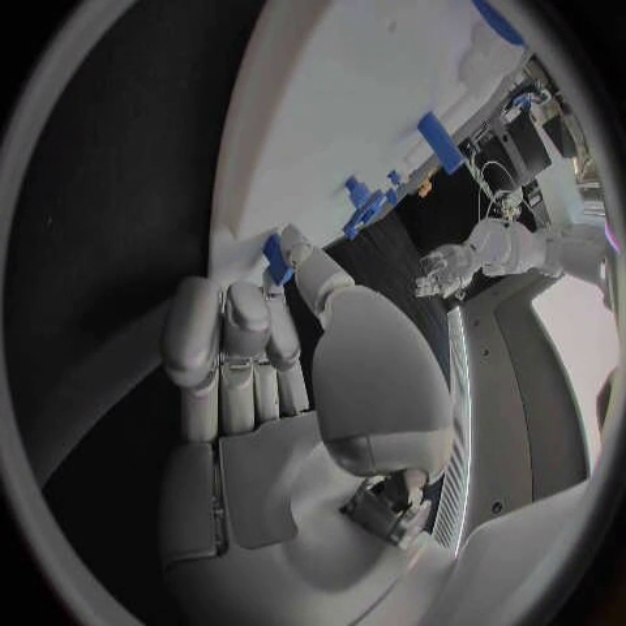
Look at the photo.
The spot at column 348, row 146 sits 7 centimeters from the camera.
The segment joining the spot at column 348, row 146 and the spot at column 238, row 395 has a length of 12 centimeters.
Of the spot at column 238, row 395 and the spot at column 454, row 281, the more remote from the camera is the spot at column 454, row 281.
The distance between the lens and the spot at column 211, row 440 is 8 centimeters.
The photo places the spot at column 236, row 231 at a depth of 7 centimeters.
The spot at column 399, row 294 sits 141 centimeters from the camera.
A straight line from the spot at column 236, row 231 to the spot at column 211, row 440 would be 9 centimeters long.
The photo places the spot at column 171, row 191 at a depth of 5 centimeters.
